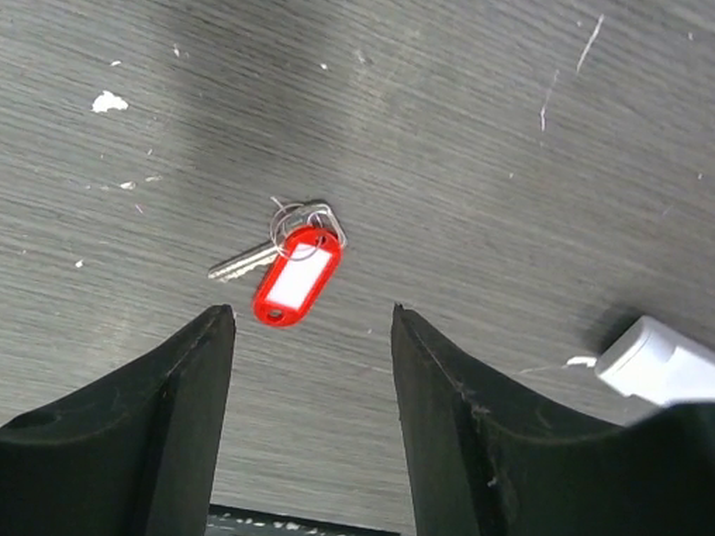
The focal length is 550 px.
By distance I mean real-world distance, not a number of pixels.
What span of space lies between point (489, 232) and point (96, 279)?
14.8cm

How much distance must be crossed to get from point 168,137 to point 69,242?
5.5cm

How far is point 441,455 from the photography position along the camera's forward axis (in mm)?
90

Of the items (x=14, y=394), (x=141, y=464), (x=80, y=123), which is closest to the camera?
(x=141, y=464)

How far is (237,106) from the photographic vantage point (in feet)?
0.561

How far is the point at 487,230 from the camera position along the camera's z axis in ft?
0.702

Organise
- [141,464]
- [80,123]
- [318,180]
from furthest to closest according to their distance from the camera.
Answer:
[318,180]
[80,123]
[141,464]

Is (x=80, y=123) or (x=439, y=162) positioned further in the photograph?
(x=439, y=162)

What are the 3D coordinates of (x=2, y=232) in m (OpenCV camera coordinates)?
(-0.123, -0.012, 0.181)

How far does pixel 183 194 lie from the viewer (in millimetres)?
185

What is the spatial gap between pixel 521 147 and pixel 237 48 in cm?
10.2

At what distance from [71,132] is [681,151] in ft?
0.697

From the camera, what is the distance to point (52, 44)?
0.496ft

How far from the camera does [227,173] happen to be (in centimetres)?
18.3

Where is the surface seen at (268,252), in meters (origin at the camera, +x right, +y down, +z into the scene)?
(-0.033, -0.006, 0.202)

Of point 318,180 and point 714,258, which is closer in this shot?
point 318,180

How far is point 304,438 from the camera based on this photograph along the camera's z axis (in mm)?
266

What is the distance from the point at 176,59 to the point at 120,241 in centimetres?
6.8

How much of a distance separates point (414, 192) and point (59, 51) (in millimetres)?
122

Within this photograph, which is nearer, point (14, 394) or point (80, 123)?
point (80, 123)

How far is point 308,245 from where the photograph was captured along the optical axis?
201 millimetres

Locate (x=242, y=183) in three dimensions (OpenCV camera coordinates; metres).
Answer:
(-0.039, -0.029, 0.186)

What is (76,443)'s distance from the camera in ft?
0.173
